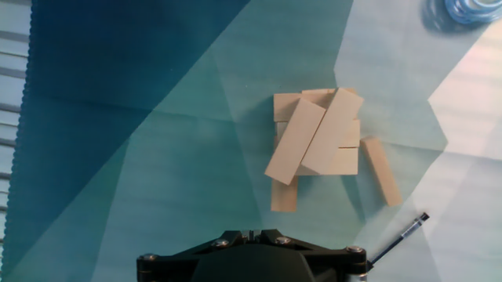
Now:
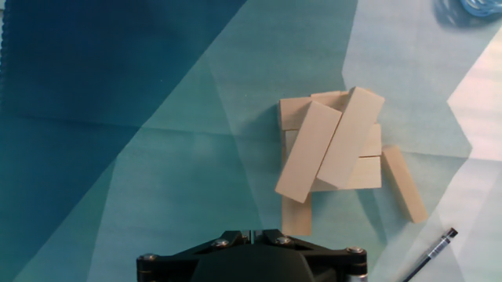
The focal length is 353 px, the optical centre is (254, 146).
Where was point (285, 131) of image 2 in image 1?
[276, 122]
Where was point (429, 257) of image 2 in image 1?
[402, 237]
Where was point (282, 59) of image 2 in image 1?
[280, 56]
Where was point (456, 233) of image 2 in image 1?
[427, 217]
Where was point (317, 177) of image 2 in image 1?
[301, 163]
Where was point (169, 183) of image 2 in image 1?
[175, 162]
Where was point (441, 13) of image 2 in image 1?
[428, 19]
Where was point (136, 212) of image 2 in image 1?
[146, 186]
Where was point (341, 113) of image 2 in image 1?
[325, 109]
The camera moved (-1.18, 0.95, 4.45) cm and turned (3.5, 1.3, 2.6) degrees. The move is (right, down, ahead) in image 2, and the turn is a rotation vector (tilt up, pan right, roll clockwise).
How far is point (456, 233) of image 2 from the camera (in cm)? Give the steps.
Match in image 1: (427, 217)
Lens distortion: small
With the camera's turn undone = (427, 217) rotated by (-3.5, -1.3, -2.6) degrees = (423, 231)
Parallax in x = 423 - 456 = -33 px
Pixels from centre = 423 - 254 = 169 px
Depth = (focal length * move right - pixels from centre * move ahead) / parallax = (353 * (-1.18) - 169 * 4.45) / (-33) = (-416.54 - 752.05) / (-33) = -1168.59 / (-33) = 35.4 cm
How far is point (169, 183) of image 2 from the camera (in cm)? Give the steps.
Match in image 1: (175, 162)
Lens distortion: small
With the camera's turn undone = (175, 162) rotated by (-3.5, -1.3, -2.6) degrees = (167, 188)
Parallax in y = 188 - 183 = 5 px, too small to triangulate
Depth by eye ~ 35.8 cm
